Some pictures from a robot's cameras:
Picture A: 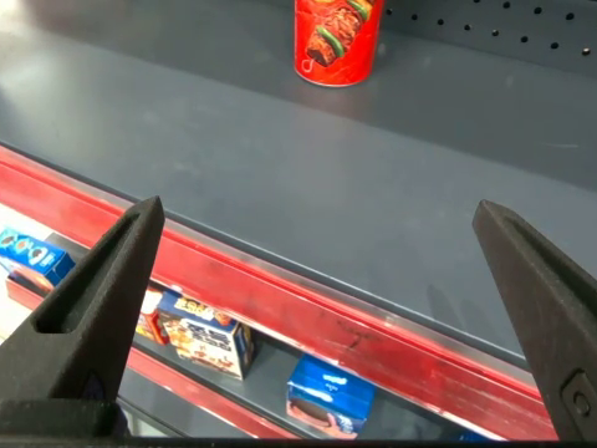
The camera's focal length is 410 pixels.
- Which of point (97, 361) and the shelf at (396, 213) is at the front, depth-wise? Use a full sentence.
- When point (97, 361) and the shelf at (396, 213) are compared by distance to the camera, the closer is point (97, 361).
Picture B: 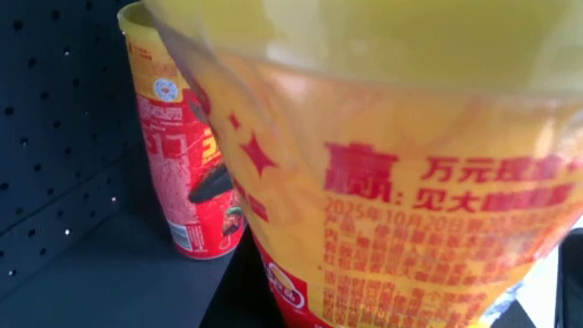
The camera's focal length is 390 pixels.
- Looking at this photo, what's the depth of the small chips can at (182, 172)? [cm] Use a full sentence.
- The depth of the small chips can at (182, 172) is 25.5 centimetres.
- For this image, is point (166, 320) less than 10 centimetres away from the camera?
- no
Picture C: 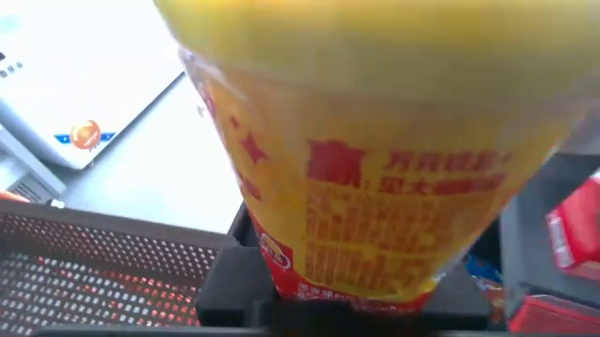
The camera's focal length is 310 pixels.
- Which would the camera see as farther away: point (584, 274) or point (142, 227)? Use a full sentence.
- Ranking point (584, 274) and point (142, 227) by depth, the farther comes out as point (142, 227).
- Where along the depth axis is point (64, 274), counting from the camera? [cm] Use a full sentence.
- In this image, the depth of point (64, 274) is roughly 36.3 centimetres.
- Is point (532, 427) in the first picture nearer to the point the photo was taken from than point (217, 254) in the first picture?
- yes
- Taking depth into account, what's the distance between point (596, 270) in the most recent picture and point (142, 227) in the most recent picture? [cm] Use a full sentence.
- Point (596, 270) in the most recent picture and point (142, 227) in the most recent picture are 37.5 centimetres apart.
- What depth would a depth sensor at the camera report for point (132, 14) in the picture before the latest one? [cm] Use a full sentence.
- The distance from the camera to point (132, 14) in the picture before the latest one is 21.4 centimetres.
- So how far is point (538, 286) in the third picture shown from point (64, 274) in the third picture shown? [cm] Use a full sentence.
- Measured point to point, point (538, 286) in the third picture shown and point (64, 274) in the third picture shown are 47.2 centimetres apart.
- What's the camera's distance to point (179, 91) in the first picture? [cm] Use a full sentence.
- Point (179, 91) in the first picture is at a depth of 30.6 centimetres.
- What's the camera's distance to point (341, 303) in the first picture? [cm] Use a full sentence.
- The depth at point (341, 303) in the first picture is 20.5 centimetres.
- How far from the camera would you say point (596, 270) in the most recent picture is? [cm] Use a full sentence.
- Point (596, 270) in the most recent picture has a depth from the camera of 19.6 centimetres.
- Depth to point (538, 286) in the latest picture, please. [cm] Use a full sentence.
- The depth of point (538, 286) in the latest picture is 20.5 centimetres.
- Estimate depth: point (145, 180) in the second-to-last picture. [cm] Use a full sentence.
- By my estimate, point (145, 180) in the second-to-last picture is 35.7 centimetres from the camera.
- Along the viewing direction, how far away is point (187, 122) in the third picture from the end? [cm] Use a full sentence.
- The photo places point (187, 122) in the third picture from the end at a depth of 28.7 centimetres.
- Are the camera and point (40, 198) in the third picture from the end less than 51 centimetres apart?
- yes
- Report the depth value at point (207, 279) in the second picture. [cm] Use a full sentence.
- The distance from the camera to point (207, 279) in the second picture comes out to 29.9 centimetres.
